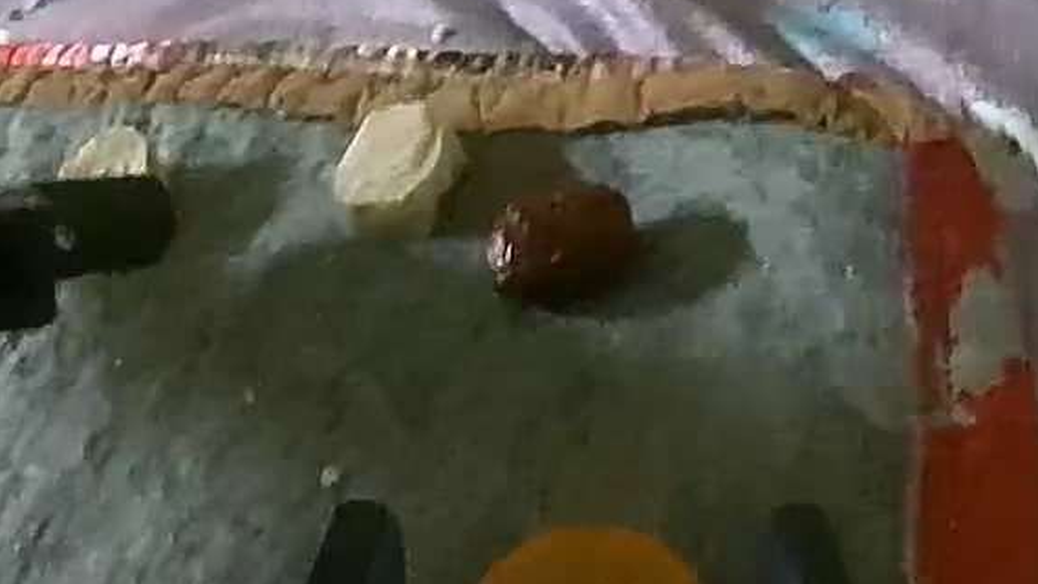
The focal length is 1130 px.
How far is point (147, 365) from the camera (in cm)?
21.7
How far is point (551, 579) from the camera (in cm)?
14.3
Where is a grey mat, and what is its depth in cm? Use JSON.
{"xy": [112, 416], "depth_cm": 21.0}
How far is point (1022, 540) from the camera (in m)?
0.15
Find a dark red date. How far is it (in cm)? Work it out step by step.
Position in the image: (559, 240)
Edges: (489, 270), (637, 224)
Size in pixels = sqrt((637 - 489)^2 + (270 - 224)^2) = 155 px
Actual size ≈ 2.7 cm
Distance from the camera = focal length * actual size / size in pixels = 1130 * 2.7 / 155 = 19.7 cm
